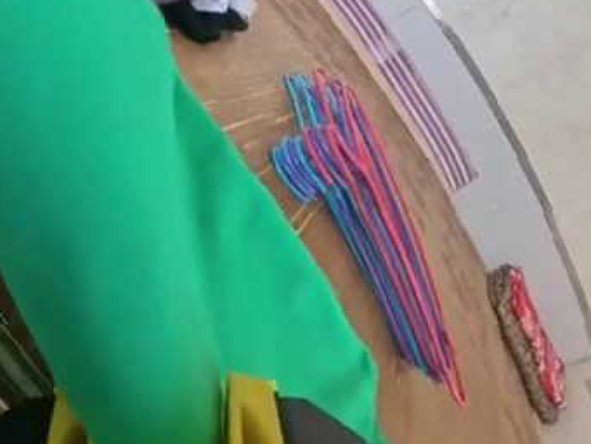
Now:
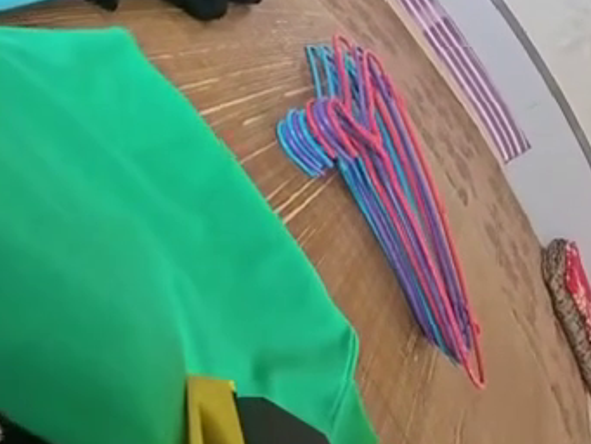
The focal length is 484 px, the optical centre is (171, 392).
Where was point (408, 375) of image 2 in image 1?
[393, 396]
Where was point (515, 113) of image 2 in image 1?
[464, 145]
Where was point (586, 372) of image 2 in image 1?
[532, 392]
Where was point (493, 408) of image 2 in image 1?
[461, 427]
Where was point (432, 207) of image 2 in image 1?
[408, 234]
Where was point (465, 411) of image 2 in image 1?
[440, 431]
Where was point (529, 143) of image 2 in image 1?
[476, 172]
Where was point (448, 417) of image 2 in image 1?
[427, 436]
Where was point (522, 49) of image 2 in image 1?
[473, 84]
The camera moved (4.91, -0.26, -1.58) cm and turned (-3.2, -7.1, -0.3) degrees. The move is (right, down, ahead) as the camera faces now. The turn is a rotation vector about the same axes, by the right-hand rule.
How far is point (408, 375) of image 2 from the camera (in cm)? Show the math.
Match in image 1: (393, 396)
Lens distortion: too large to triangulate
Estimated depth ≈ 45.5 cm
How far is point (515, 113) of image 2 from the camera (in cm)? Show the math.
Match in image 1: (464, 145)
Lens distortion: too large to triangulate
Estimated depth ≈ 126.4 cm
